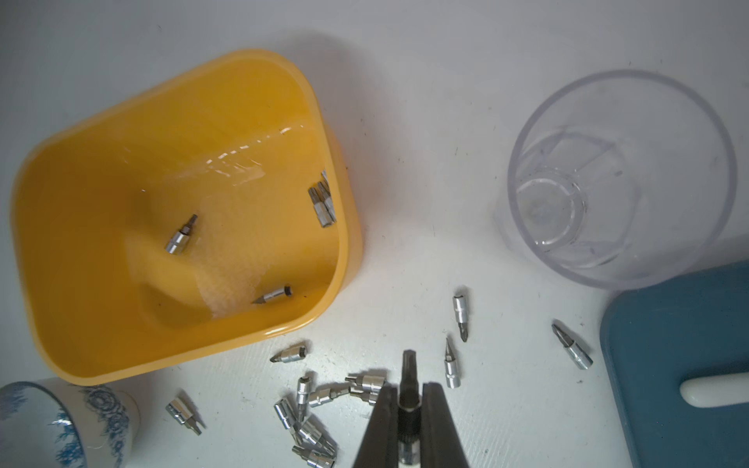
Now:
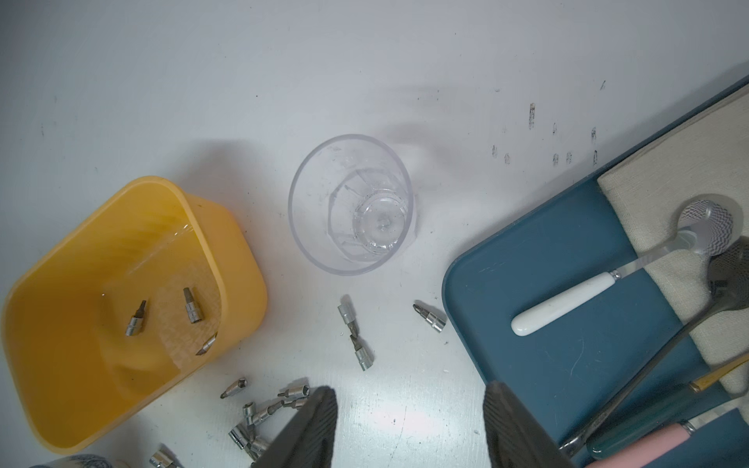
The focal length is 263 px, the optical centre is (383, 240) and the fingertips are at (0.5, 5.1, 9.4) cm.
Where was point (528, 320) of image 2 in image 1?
[710, 391]
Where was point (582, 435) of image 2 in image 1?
out of view
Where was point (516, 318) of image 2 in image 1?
[690, 383]
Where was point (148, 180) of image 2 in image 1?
[265, 57]
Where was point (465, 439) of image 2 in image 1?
out of view
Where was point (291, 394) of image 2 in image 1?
[365, 385]
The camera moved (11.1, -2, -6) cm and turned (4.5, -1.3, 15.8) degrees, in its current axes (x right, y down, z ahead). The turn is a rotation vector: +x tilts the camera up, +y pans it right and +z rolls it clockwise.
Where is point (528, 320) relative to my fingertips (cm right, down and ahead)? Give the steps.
Match in image 1: (710, 391)
Lens distortion: small
Corrected for the turn = (710, 391) rotated by (-4.5, 1.3, -15.8) degrees = (772, 320)
Parallax in x = 772 - 528 = 244 px
Pixels from centre = 772 - 383 = 389 px
Depth = (focal length * move right - pixels from centre * move ahead) / parallax = (263 * 11.1 - 389 * (-6)) / 244 = (2919.3 - (-2334)) / 244 = 5253.3 / 244 = 21.5 cm
Right of the camera ≈ 11.8 cm
Down from the camera ≈ 6.1 cm
From the fingertips = (right, down, depth) - fingertips = (11.8, 6.1, 21.5) - (0.5, 5.1, 9.4) = (11.3, 1.0, 12.1) cm
Between the fingers? no
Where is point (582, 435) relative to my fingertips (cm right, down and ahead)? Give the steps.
Match in image 1: out of view, so can't triangulate
Depth ≈ 20.5 cm
Right of the camera ≈ 15.5 cm
Down from the camera ≈ 14.3 cm
From the fingertips = (right, down, depth) - fingertips = (15.5, 14.3, 20.5) - (0.5, 5.1, 9.4) = (15.0, 9.2, 11.1) cm
Between the fingers? no
